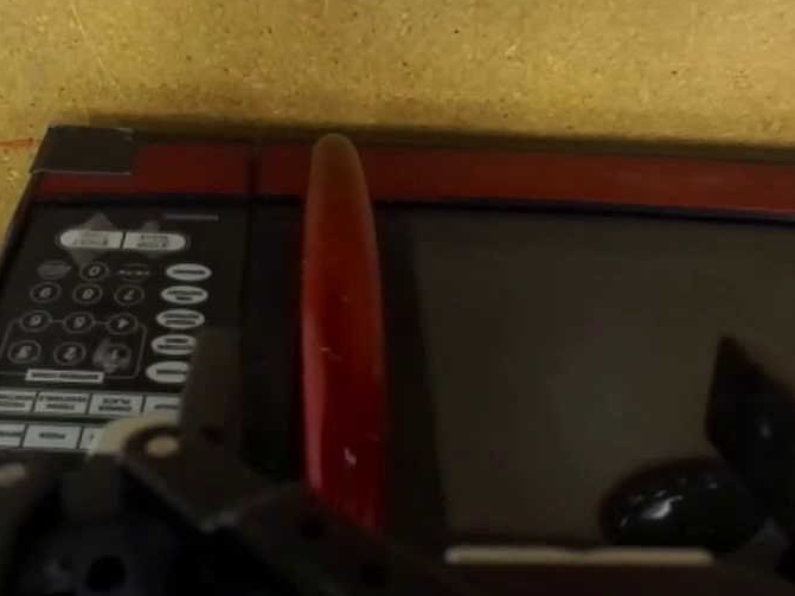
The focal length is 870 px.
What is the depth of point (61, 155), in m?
0.39
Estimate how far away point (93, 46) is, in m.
0.42
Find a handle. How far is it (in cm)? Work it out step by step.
Location: (342, 267)
Endpoints: (301, 332), (382, 330)
Size in the image = √((382 − 301)² + (332 − 330)²) = 81 px
True size ≈ 2.5 cm
Distance = focal length × true size ÷ size in the image = 870 × 2.5 ÷ 81 = 26.9 cm
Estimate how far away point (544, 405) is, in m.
0.31
